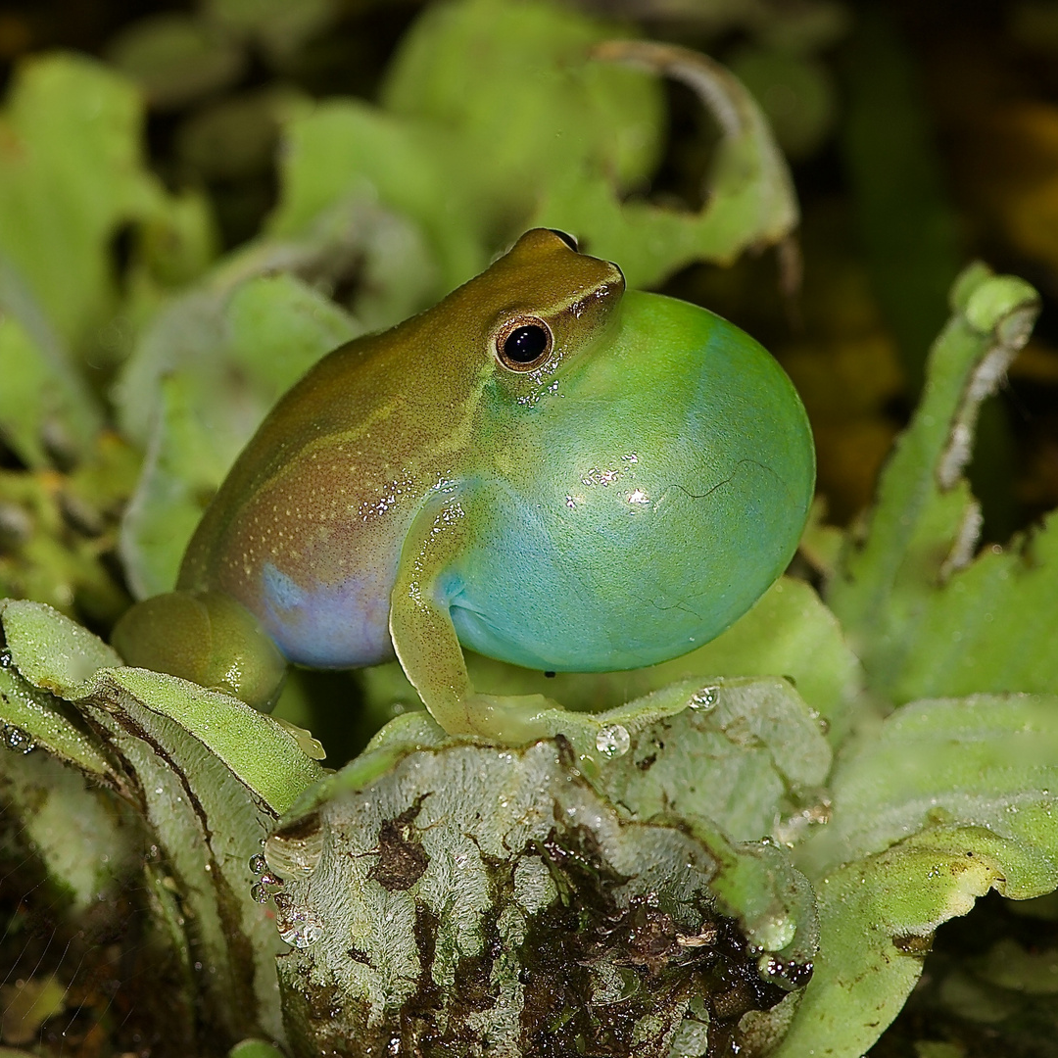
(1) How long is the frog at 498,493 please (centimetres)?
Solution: Roughly 3 cm
